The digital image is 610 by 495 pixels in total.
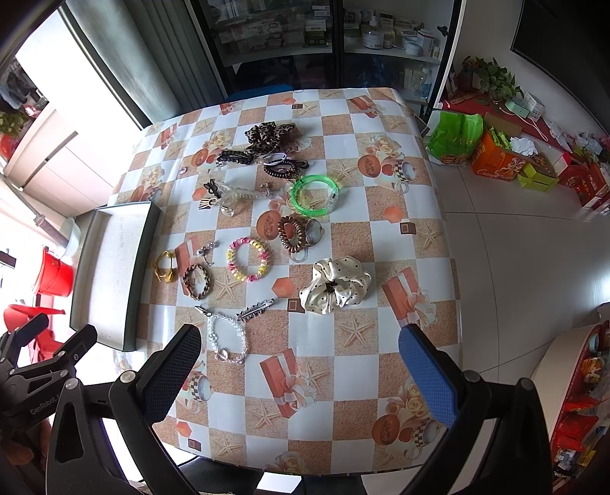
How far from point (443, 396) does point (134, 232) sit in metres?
0.529

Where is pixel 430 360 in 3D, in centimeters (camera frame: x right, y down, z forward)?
(5.1, 3.9, 7.5)

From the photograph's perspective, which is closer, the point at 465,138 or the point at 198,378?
the point at 198,378

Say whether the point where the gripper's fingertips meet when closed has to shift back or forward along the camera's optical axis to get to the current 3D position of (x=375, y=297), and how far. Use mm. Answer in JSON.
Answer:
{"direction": "forward", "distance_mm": 187}

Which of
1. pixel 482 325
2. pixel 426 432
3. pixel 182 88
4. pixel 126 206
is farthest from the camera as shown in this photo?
pixel 482 325

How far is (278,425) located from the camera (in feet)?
0.901

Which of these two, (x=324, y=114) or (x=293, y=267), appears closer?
(x=293, y=267)

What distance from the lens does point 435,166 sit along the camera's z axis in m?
1.004

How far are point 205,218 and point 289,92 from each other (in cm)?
39.2

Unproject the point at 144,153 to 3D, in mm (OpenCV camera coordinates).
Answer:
(-415, -285, 483)

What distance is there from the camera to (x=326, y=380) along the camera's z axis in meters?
0.290

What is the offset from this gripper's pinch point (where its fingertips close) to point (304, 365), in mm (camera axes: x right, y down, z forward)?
(6, 109, 171)

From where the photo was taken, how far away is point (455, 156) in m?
0.901

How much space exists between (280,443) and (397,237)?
1.165 feet

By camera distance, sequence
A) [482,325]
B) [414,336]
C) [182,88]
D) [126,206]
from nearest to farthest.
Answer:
[414,336] < [126,206] < [182,88] < [482,325]

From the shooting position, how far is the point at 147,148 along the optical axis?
1.602 ft

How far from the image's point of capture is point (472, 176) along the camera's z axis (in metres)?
0.963

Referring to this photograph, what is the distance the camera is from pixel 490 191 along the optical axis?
36.54 inches

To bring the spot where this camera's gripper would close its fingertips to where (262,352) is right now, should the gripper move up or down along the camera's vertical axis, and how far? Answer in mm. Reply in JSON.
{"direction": "down", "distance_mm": 95}

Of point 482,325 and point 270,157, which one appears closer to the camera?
point 270,157

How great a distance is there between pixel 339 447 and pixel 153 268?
43.2cm

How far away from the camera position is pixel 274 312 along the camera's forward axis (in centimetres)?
32.8

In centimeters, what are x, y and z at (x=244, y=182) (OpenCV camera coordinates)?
(-9.8, -14.1, 40.4)

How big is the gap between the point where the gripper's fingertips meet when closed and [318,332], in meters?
0.196

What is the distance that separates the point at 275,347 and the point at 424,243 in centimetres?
26.9

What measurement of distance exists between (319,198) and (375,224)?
100 mm

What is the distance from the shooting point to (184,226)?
1.285 feet
